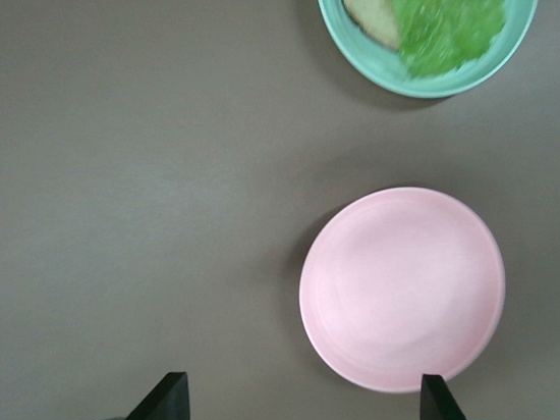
> How do I get my jaws over to the light blue plate at pixel (379, 63)? Need all three directions. A rough figure will do. Tell me briefly.
2 inches to the right, 8 inches up and 8 inches forward from the fingertips.
> how far sideways is the pink plate at pixel (401, 296) from the tool tip
A rough figure will do. Tell me briefly.
Close to 3 inches to the right.
> What forward advance puts the fingertips level with the pink plate at pixel (401, 296)? A rough figure will do. Tell me briefly.
The pink plate at pixel (401, 296): 9 inches.
